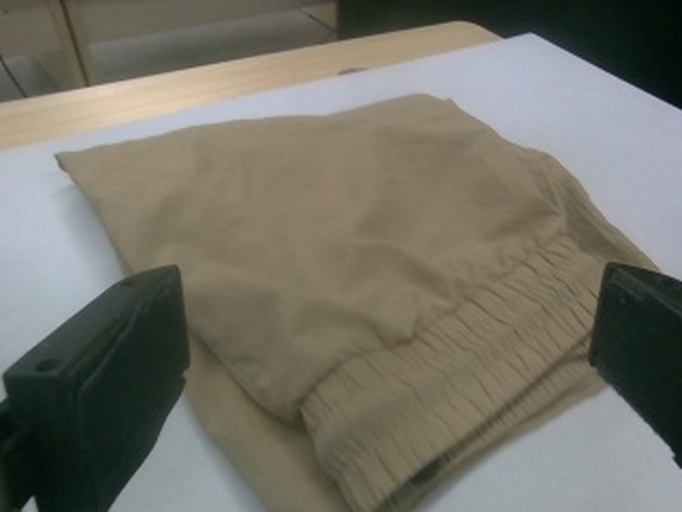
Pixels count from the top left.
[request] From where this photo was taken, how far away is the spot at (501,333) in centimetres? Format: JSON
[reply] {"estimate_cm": 22.1}
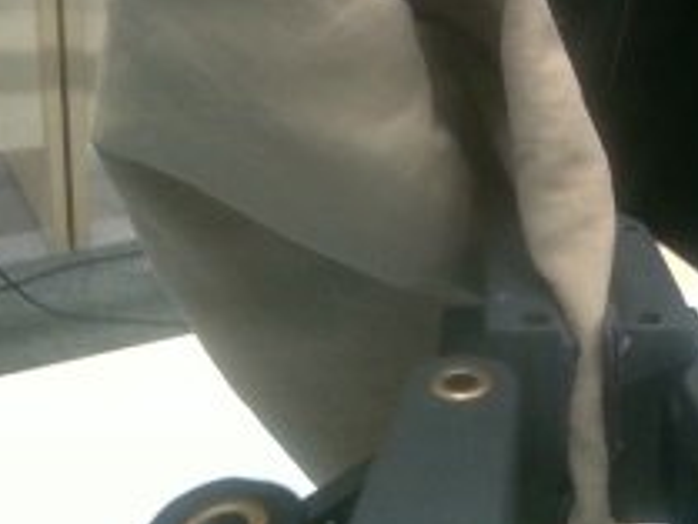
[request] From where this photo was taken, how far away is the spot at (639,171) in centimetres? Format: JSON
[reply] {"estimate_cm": 146.1}
